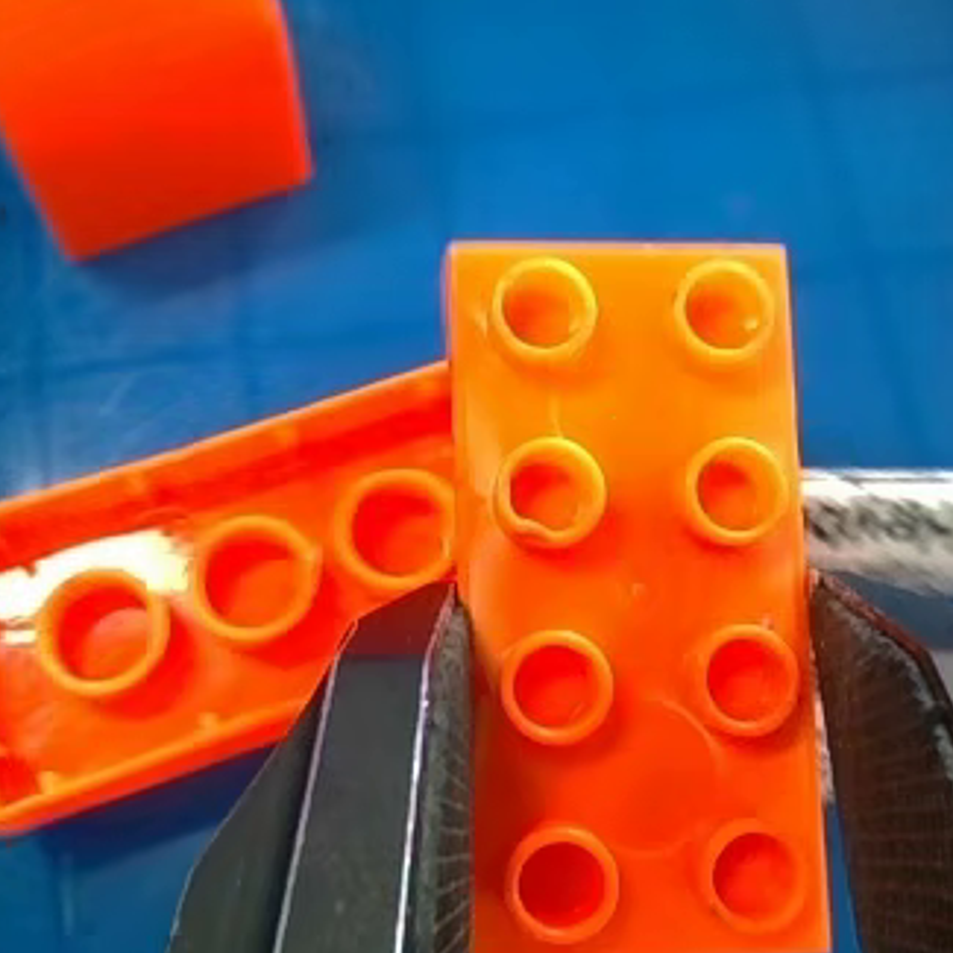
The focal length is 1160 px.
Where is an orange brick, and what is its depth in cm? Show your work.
Location: (623, 373)
Opposite edges: (471, 607), (805, 593)
Span in the image = √((805 − 471)² + (607 − 593)²) = 334 px
Real span ≈ 2.8 cm
Depth = focal length × real span ÷ span in the image = 1160 × 2.8 ÷ 334 = 9.7 cm
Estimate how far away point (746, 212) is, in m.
0.163
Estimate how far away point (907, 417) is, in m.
0.153
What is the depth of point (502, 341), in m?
0.096
